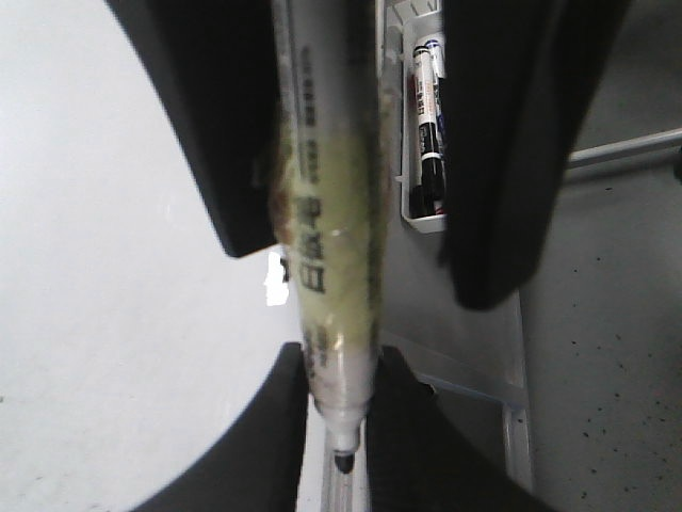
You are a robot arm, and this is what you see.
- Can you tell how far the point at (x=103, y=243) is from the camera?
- Somewhere near 21.7cm.
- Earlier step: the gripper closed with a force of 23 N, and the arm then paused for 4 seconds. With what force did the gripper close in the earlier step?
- 23 N
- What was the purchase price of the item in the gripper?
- The photo cannot show that.
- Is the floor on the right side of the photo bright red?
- No, it is grey.
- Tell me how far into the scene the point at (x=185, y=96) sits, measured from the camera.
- It's 7.8cm away.
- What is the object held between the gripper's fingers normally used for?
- It is normally used for writing or drawing.
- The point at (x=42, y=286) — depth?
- Estimated at 20.7cm.
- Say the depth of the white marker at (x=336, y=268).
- Depth: 8.6cm.
